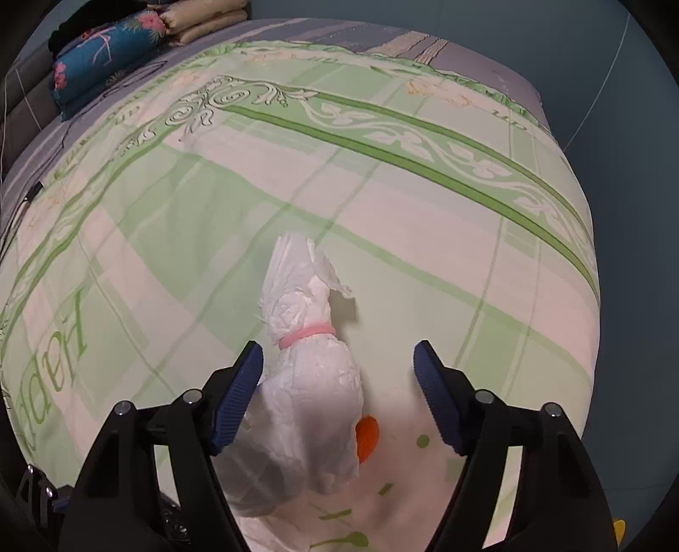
How far apart are the point at (182, 277) and the point at (133, 179) in real space, point to point? About 187 mm
What depth would a depth sensor at the camera report for the point at (182, 277)? About 181 mm
The point at (179, 94) is it farther from camera than the point at (393, 446)? Yes
How far is the point at (270, 492) to the point at (369, 348)? About 104 mm
Depth reading at the point at (154, 418)? About 62 mm
Which is further off, the point at (270, 492) or the point at (369, 348)? The point at (369, 348)
Tell me the distance from the viewpoint to the point at (133, 179). About 233 mm
